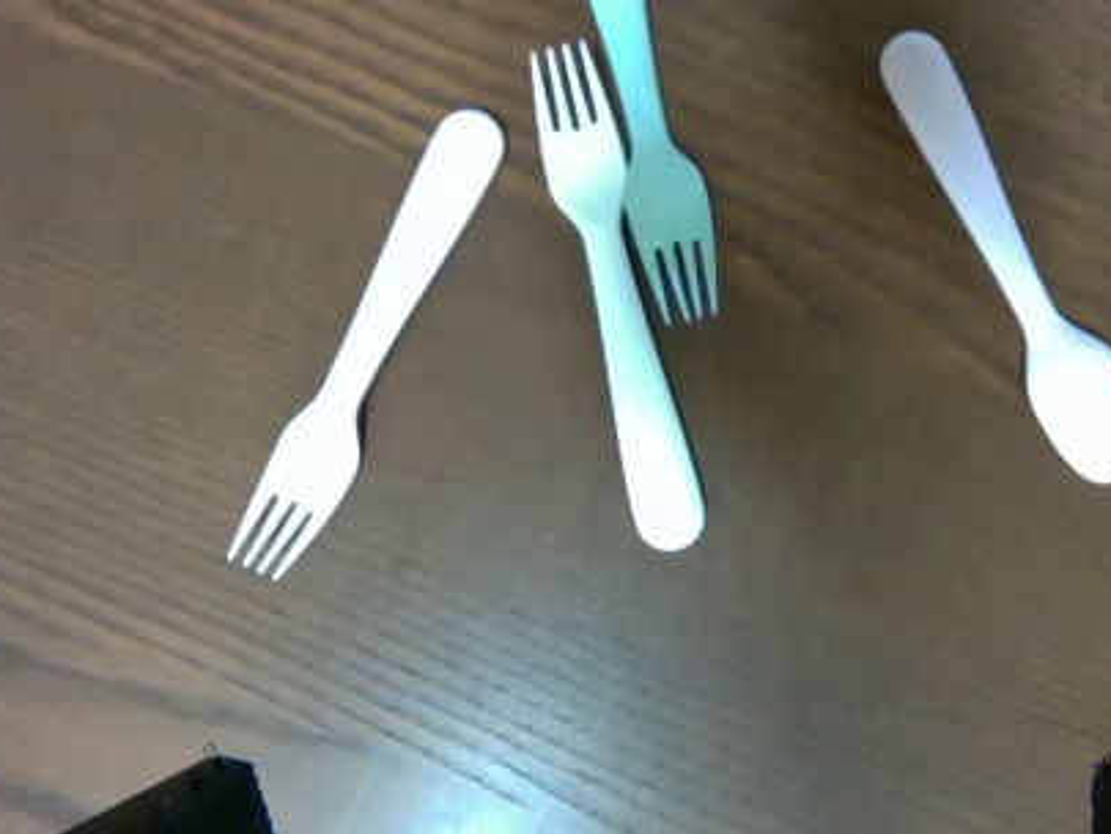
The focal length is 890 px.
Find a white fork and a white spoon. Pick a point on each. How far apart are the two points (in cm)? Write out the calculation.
White fork: at (308, 478), depth ≈ 28.4 cm
White spoon: at (1082, 388), depth ≈ 28.6 cm
Difference in the image plane ≈ 25.0 cm
Depth difference = 28.6 - 28.4 = 0.2 cm
Total distance = √(difference in the image plane² + depth difference²) = √(25.0² + 0.2²) = 25.0 cm
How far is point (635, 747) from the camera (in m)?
0.29
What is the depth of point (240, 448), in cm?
28.5
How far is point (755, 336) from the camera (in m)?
0.29
